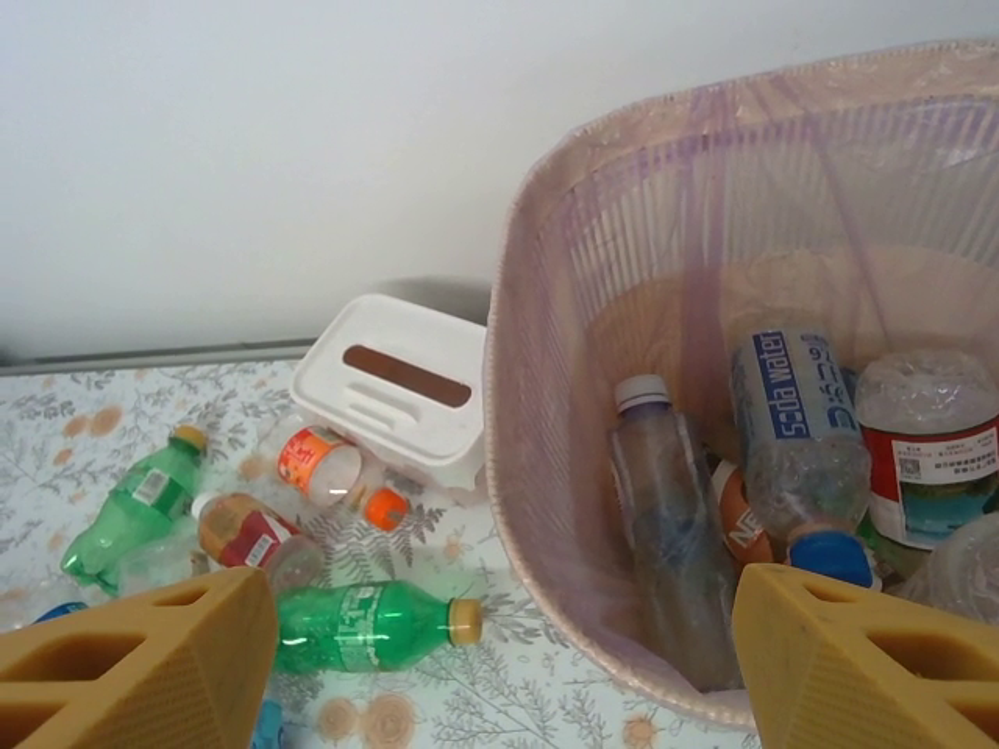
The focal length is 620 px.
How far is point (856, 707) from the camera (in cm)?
6.4
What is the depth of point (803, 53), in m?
0.386
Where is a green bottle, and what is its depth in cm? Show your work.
Location: (369, 624)
Opposite edges: (375, 583), (380, 670)
Apparent span = √((380 - 375)² + (670 - 583)²) = 87 px
True span ≈ 5.7 cm
Distance = focal length × true span / apparent span = 620 × 5.7 / 87 = 40.6 cm
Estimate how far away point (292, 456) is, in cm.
51.7
